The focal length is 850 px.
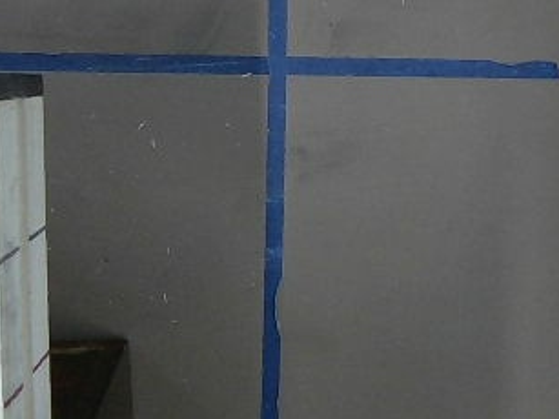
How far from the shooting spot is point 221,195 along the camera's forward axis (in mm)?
465

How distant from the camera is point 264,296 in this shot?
1.574ft

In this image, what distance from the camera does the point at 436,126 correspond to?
1.493ft

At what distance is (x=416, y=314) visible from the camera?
48.2cm

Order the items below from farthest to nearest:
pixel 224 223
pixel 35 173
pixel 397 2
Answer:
1. pixel 224 223
2. pixel 397 2
3. pixel 35 173

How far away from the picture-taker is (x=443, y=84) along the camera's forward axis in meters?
0.449

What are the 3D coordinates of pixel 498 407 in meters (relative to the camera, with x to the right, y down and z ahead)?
(0.127, 0.114, 0.496)

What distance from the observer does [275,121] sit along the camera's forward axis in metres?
0.455

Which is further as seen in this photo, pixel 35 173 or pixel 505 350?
pixel 505 350

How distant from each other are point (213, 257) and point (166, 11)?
13.7 centimetres

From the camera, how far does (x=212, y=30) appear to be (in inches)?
17.43

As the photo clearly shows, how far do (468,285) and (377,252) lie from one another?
5.5 centimetres

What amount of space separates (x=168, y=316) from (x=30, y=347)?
0.509 feet

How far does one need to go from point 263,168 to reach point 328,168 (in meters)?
0.036

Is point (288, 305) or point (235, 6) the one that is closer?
point (235, 6)

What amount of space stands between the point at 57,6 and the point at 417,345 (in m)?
0.271

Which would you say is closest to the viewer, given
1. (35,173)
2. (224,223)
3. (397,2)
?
(35,173)

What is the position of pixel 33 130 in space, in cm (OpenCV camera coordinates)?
(-9.2, -3.0, 31.9)

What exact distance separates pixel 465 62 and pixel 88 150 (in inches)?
8.20

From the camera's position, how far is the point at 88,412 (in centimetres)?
41.1

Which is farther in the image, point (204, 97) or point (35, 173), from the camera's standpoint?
point (204, 97)

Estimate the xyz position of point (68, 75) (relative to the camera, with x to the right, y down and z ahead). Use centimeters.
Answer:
(-11.2, -7.1, 44.9)

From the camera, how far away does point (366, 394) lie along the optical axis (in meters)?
0.494
